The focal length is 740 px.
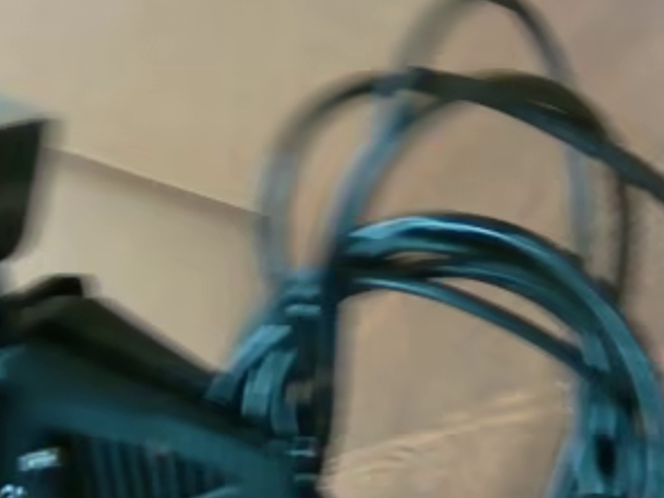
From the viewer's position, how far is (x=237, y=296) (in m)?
1.098

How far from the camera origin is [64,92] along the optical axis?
84.5 centimetres

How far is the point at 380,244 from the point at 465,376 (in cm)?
31.7

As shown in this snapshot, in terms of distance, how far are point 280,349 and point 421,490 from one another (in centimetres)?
34.0

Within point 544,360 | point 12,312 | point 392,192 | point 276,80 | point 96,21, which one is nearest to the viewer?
point 12,312

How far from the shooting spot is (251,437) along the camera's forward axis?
0.579ft

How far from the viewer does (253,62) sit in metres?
0.763

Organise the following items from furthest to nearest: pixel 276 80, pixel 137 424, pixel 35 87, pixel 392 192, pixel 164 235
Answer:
1. pixel 164 235
2. pixel 35 87
3. pixel 276 80
4. pixel 392 192
5. pixel 137 424

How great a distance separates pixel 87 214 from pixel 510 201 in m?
0.718

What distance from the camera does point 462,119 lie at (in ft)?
1.885

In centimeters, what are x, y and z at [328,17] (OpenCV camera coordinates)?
(-0.4, -21.6, 69.2)

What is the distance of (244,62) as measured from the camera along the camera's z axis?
76.5cm

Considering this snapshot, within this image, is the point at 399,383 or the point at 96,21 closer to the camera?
the point at 399,383

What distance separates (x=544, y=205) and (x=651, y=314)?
0.375ft

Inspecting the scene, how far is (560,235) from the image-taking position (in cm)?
41.8

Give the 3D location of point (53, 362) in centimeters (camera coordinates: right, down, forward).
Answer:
(-6.8, 2.8, 17.7)

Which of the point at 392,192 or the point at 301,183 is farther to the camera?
the point at 301,183

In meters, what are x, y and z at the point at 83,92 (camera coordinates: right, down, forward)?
(-0.289, -0.182, 0.841)

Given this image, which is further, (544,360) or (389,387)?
(389,387)

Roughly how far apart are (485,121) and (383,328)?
185 mm

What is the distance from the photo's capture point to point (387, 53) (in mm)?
726

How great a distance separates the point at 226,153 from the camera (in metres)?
0.918

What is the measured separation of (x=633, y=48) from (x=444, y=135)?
8.11 inches
